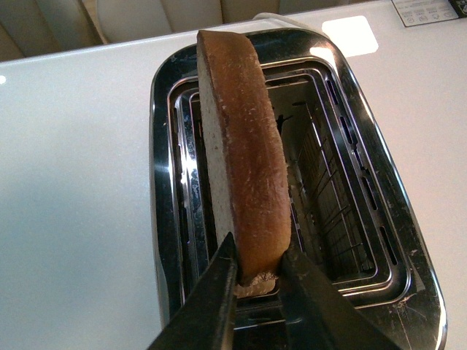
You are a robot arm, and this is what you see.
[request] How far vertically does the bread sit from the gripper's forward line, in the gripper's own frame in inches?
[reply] 1.2 up
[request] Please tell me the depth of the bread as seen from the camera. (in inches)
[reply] 3.2
